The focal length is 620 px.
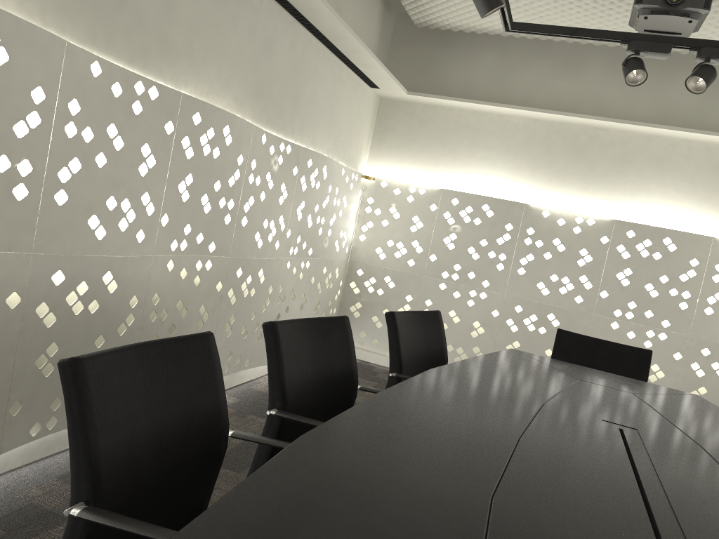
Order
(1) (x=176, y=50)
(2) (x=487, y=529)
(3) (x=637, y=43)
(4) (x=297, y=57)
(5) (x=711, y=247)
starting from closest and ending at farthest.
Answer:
(2) (x=487, y=529)
(1) (x=176, y=50)
(3) (x=637, y=43)
(4) (x=297, y=57)
(5) (x=711, y=247)

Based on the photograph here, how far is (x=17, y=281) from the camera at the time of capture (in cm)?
189

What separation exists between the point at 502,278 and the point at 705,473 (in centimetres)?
303

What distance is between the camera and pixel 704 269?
399cm

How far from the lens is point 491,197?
14.4 feet

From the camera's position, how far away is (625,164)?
14.0ft

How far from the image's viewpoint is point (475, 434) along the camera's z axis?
1.34 metres

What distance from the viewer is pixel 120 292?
7.63 ft

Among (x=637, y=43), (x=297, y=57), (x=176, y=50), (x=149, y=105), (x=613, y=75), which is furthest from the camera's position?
(x=613, y=75)

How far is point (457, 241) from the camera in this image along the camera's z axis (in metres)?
4.49

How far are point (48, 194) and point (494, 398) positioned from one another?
4.82 ft

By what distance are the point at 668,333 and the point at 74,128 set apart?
3698 mm

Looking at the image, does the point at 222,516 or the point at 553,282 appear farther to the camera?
the point at 553,282

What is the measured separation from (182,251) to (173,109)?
61 centimetres

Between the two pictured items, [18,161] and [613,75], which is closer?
[18,161]

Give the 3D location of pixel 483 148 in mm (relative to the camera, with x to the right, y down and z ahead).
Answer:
(908, -887, 4561)

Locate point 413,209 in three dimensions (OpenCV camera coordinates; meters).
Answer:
(0.40, -0.44, 4.59)

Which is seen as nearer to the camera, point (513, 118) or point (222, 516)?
point (222, 516)

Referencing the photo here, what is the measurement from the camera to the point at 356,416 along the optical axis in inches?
51.0

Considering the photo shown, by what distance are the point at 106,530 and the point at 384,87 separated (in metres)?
3.85

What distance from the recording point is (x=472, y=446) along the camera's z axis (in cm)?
126

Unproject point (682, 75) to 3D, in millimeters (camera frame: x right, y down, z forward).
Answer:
(2151, -1295, 4152)

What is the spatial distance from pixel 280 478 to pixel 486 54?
4214 mm
